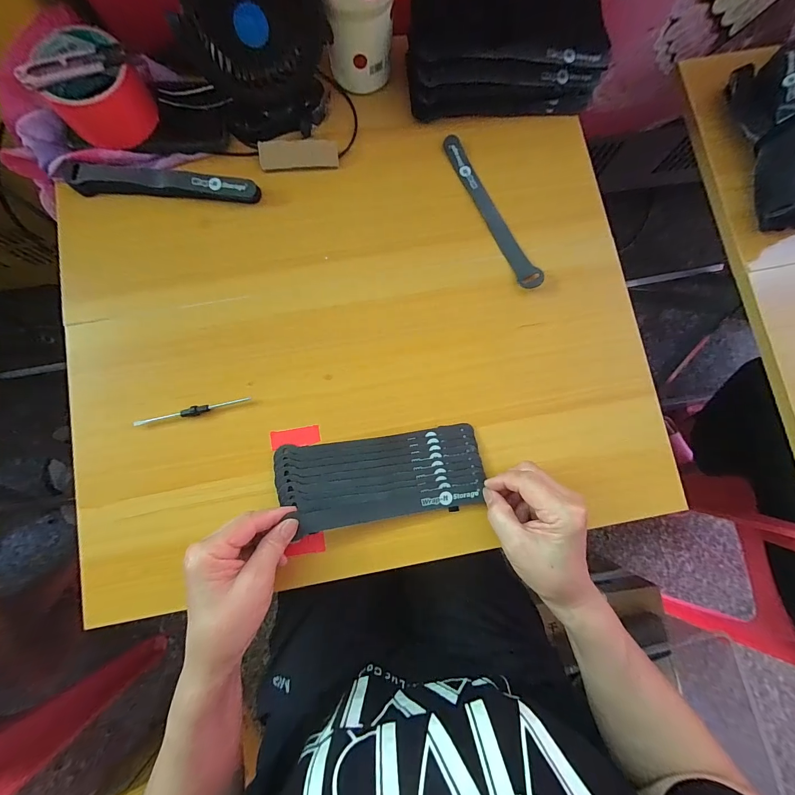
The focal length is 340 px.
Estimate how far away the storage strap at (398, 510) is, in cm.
32.8
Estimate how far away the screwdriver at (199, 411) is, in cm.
33.9
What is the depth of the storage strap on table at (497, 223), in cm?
37.1
